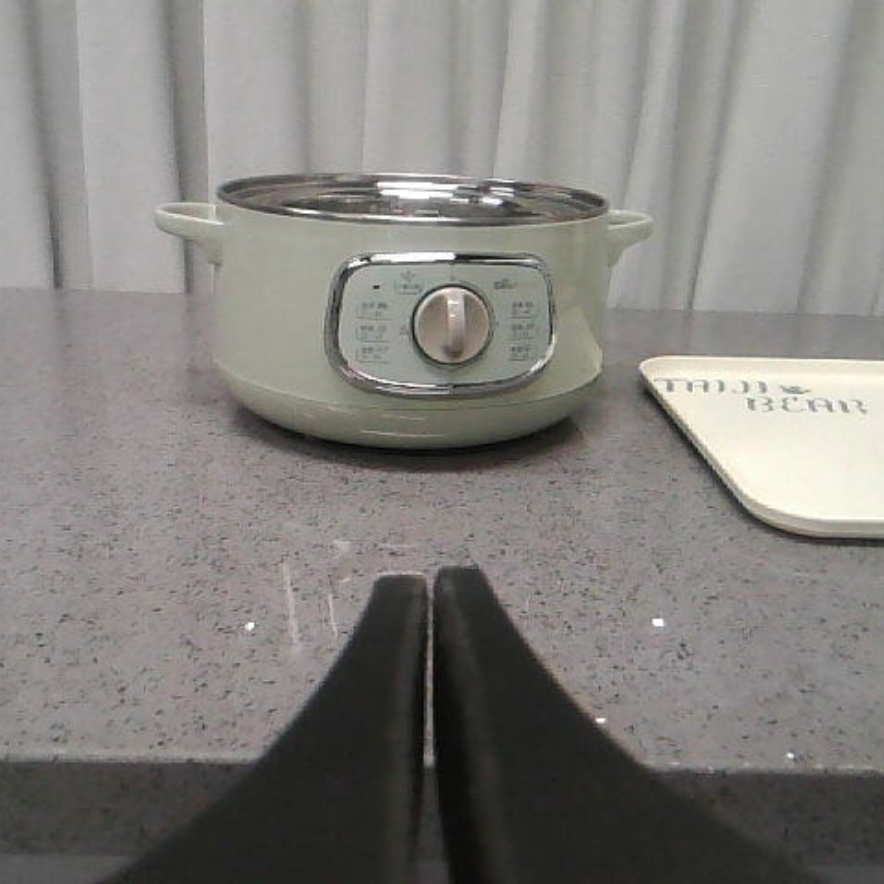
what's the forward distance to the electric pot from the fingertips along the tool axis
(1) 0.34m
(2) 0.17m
1
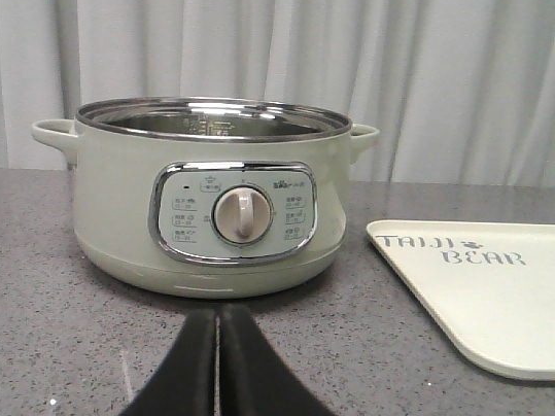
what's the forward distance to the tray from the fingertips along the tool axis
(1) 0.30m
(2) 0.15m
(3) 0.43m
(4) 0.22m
1
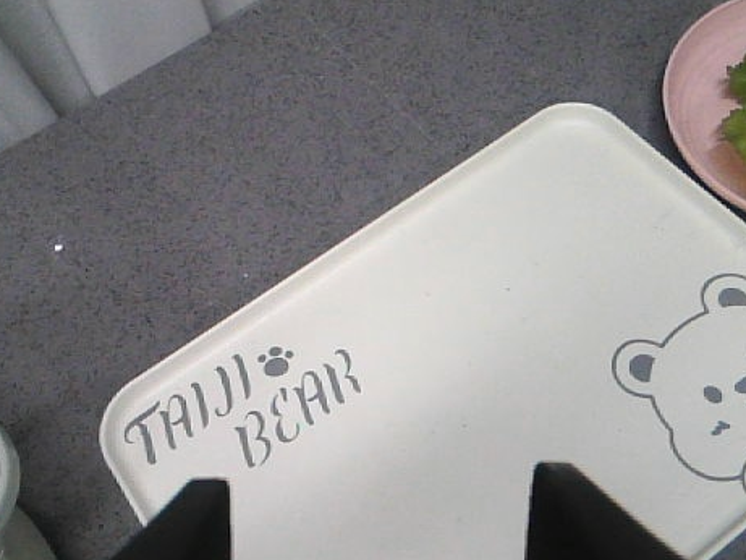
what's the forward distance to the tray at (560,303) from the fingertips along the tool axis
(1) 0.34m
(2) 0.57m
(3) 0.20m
1
